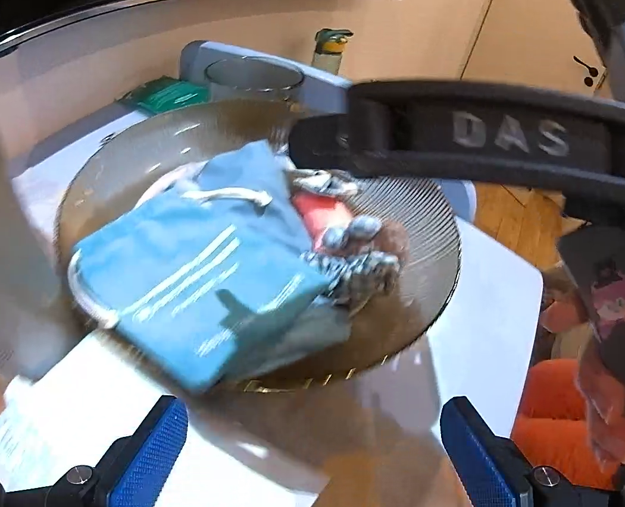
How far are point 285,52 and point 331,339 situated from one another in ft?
2.366

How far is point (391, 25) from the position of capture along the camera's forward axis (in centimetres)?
105.9

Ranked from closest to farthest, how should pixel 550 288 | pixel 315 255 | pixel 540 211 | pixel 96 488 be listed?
pixel 96 488, pixel 315 255, pixel 550 288, pixel 540 211

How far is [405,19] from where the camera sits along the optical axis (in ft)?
3.636

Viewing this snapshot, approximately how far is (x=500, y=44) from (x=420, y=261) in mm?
2288

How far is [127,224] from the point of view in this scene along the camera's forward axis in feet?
0.685

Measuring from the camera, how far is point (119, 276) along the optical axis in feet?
0.599

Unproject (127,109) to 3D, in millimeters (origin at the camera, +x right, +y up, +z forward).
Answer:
(-249, 205, 431)

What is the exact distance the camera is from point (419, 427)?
0.697ft

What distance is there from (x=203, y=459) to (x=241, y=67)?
419mm

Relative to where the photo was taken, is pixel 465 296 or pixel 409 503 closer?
pixel 409 503

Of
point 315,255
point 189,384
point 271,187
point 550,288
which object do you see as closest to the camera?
point 189,384

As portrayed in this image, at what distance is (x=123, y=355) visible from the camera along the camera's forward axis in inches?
6.10

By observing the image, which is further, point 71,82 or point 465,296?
point 71,82

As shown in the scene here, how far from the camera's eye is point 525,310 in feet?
1.026

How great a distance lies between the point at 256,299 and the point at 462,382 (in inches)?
6.61

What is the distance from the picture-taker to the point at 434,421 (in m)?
0.217

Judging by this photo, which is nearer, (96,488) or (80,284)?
(96,488)

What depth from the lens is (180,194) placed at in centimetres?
24.2

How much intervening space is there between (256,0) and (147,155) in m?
0.475

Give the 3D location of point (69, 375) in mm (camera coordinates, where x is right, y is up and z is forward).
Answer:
(-114, -54, 137)

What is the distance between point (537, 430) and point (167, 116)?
73.1 cm

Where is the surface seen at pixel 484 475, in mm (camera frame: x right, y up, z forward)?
(43, -53, 70)
